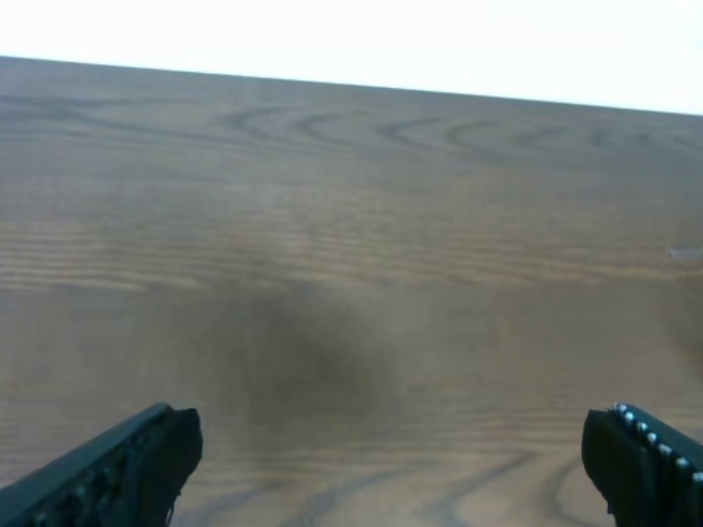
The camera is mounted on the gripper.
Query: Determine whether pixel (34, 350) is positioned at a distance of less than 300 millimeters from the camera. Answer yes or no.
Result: no
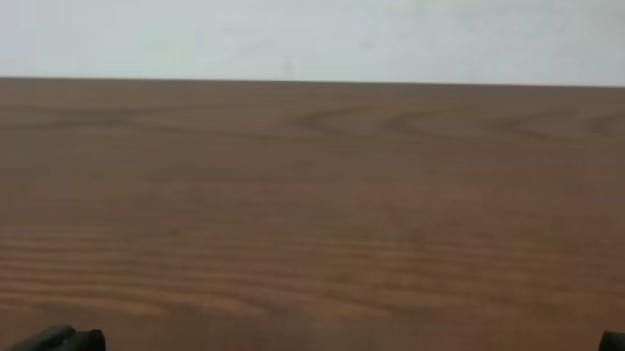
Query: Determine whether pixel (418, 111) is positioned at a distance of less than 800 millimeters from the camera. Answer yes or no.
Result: yes
